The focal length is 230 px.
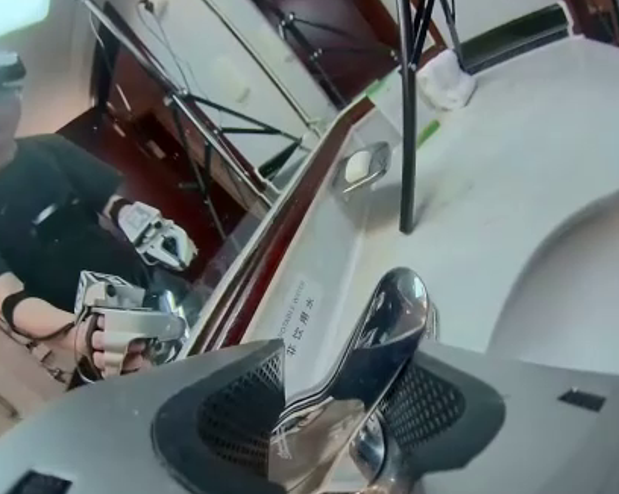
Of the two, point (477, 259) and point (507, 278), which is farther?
point (477, 259)

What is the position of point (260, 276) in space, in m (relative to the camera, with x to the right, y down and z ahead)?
(-0.045, 0.027, 0.206)

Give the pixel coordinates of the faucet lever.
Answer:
[380,328]

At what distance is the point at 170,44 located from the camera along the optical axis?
1.941 ft

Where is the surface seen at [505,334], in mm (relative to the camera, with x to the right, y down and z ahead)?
(151, 73, 139)

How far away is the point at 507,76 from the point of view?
1.066 ft

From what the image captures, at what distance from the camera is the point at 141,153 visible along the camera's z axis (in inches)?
48.50

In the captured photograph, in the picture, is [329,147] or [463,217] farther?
[329,147]

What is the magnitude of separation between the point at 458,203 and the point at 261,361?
0.906 ft

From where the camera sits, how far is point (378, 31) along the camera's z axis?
466mm

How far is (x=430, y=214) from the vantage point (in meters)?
0.271

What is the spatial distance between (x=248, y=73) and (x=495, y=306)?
0.877 metres

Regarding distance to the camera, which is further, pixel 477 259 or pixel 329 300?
pixel 329 300

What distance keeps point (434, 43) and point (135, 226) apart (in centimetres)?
84.6

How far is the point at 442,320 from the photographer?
18.4 centimetres

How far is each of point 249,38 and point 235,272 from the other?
0.774 metres

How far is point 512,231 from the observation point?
0.587 ft

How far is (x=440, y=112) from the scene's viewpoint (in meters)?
0.419
